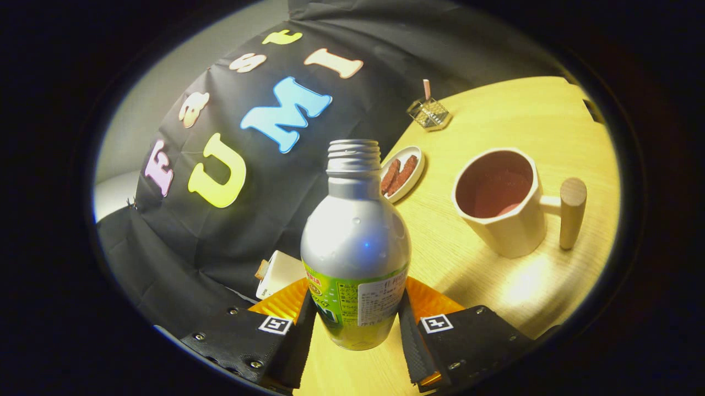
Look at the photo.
Question: how far away is the uncapped silver aluminium bottle at x=356, y=247 from the camera in this shot
(Unit: metres) A rough figure will do.
Answer: 0.08 meters

Question: Out of the surface at x=289, y=131 and the surface at x=475, y=242, which one is the farther away?
Answer: The surface at x=289, y=131

Question: Depth of the surface at x=278, y=314 from the viewer, in metres? A rough figure will do.
Answer: 0.08 meters

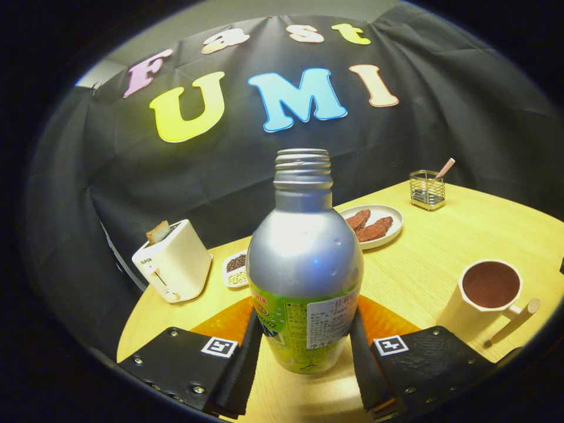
Question: how far away is the green label at x=286, y=319 from the camera in this shot
(Unit: metres) A rough figure will do.
Answer: 0.08 meters

Question: Out of the surface at x=392, y=93 and the orange coaster at x=389, y=319, which one is the farther away?
Answer: The surface at x=392, y=93

Question: Depth of the surface at x=190, y=252 from the viewer, in metres? A rough figure will do.
Answer: 0.42 meters

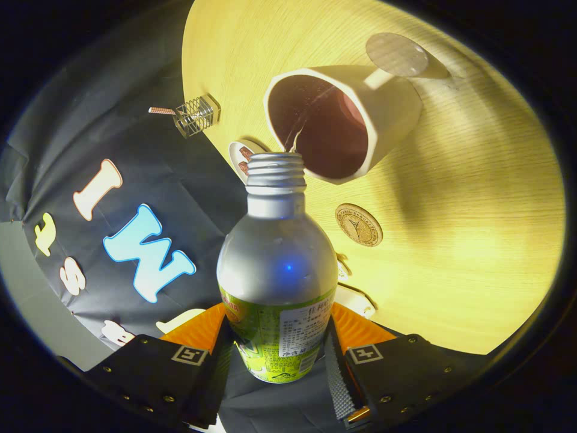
Question: how far away is the surface at x=404, y=314 from the camera in this shot
(Unit: metres) A rough figure will do.
Answer: 0.47 meters

Question: Out of the surface at x=275, y=246 and the surface at x=136, y=175, which one is the farther away?
Answer: The surface at x=136, y=175

Question: Depth of the surface at x=164, y=234 from the viewer, in metres? A rough figure will do.
Answer: 0.63 meters

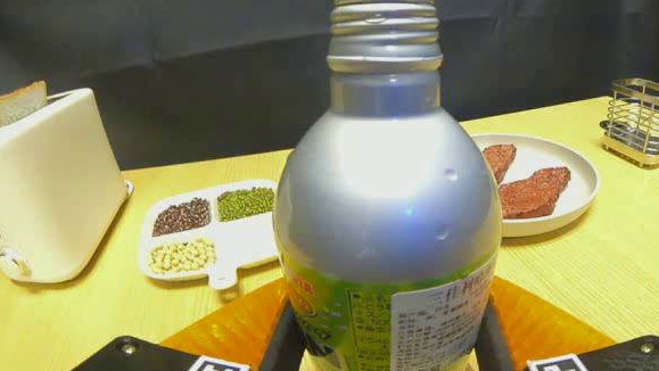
Question: how far away is the surface at x=371, y=330 from the camera in this shot
(Unit: metres) A rough figure will do.
Answer: 0.09 meters

Question: Out of the surface at x=194, y=99 and the surface at x=128, y=268, which one is the farther away?
Answer: The surface at x=194, y=99

Question: Depth of the surface at x=452, y=231 from the viewer, in metres? A rough figure will do.
Answer: 0.08 meters

